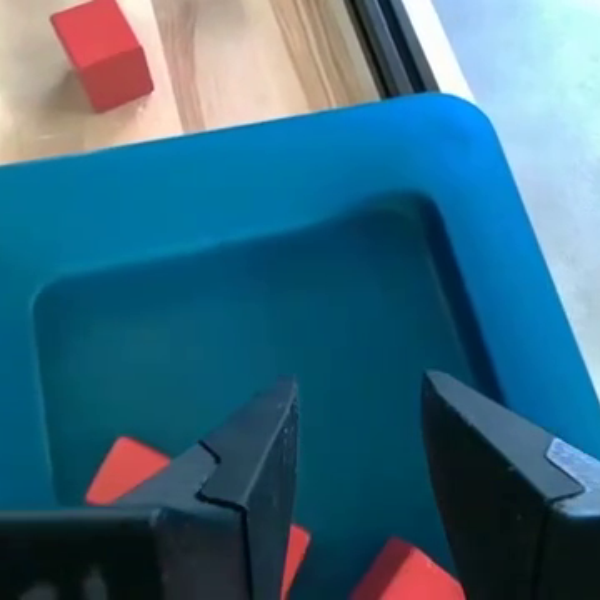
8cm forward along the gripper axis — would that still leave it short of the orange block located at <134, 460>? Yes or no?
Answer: No
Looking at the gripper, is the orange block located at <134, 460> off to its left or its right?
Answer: left
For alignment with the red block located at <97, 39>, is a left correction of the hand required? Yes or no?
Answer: Yes
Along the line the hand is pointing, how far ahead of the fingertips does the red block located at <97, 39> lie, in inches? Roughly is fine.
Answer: 6
